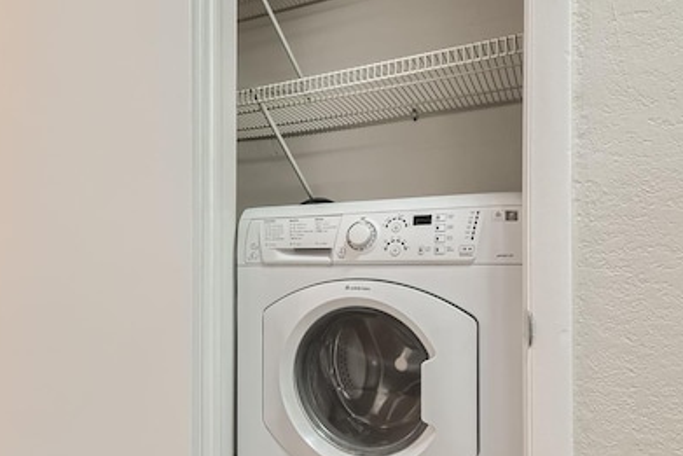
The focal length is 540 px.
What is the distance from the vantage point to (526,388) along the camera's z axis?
2.51 feet

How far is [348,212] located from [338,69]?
0.83 meters

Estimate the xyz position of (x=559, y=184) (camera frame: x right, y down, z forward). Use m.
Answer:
(0.29, -0.05, 0.77)

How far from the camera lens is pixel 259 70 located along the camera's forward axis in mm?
1928

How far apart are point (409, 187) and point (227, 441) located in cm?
96

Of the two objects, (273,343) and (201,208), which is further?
(273,343)

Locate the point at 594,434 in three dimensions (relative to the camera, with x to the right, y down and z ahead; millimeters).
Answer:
(328, 273, 734)

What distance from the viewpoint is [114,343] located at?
0.90 meters

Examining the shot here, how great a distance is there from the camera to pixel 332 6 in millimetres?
1844

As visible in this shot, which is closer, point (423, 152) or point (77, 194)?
point (77, 194)

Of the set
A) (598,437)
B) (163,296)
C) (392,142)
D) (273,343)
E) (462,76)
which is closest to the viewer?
(598,437)

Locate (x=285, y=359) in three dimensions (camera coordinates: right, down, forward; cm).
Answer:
(-12, 28, 110)

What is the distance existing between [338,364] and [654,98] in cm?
75

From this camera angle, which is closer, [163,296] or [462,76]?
[163,296]

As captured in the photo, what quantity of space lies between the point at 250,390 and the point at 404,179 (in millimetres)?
860

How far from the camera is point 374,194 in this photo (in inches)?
68.3

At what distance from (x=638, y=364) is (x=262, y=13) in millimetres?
1645

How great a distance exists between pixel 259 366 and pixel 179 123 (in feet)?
1.75

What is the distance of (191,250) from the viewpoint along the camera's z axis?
0.89 meters

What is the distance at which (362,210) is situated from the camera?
112 centimetres

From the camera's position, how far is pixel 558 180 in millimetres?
770

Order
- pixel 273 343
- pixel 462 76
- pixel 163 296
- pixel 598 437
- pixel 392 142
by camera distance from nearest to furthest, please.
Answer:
pixel 598 437
pixel 163 296
pixel 273 343
pixel 462 76
pixel 392 142

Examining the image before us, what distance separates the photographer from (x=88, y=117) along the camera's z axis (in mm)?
953
